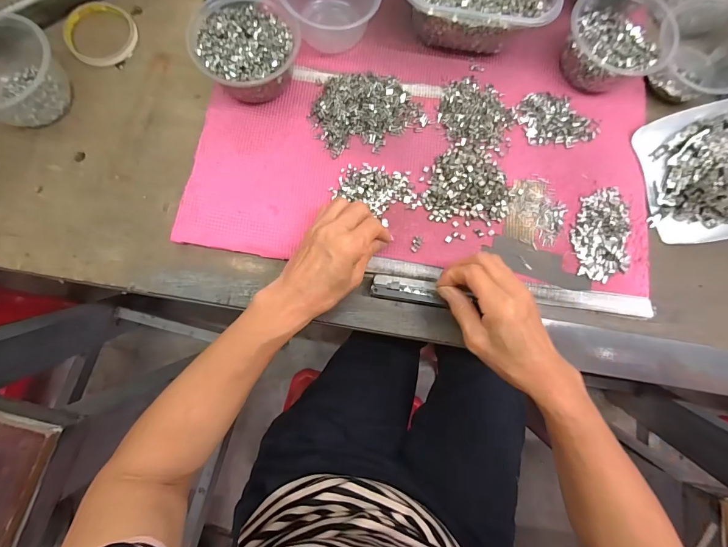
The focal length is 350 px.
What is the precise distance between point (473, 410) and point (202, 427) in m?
0.356

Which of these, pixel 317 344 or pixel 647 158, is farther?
pixel 317 344

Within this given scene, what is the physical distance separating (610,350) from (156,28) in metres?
0.656

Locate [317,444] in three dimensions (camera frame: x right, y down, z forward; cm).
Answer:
(-6.5, 23.6, 50.1)

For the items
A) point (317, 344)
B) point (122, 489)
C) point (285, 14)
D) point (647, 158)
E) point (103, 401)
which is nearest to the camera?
point (122, 489)

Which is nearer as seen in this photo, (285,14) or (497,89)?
(285,14)

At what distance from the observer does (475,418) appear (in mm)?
499

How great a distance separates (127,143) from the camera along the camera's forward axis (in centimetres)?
40.4

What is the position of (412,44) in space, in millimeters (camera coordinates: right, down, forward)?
(61, -290, 436)

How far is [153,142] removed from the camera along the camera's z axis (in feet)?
1.331

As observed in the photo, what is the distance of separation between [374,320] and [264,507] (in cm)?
26.5

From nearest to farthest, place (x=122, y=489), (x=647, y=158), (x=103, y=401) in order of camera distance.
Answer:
1. (x=122, y=489)
2. (x=647, y=158)
3. (x=103, y=401)

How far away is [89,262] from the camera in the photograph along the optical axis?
0.381 metres

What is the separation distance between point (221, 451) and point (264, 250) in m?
0.688

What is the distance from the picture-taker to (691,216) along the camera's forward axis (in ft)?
1.339

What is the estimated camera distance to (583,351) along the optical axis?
385 millimetres

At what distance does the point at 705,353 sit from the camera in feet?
1.271

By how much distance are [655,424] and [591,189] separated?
75.0cm

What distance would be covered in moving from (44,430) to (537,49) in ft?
2.402

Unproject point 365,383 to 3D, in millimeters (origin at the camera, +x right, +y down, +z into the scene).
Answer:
(3, 172, 564)

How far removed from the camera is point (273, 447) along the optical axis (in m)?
0.504

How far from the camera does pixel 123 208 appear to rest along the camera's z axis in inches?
15.56
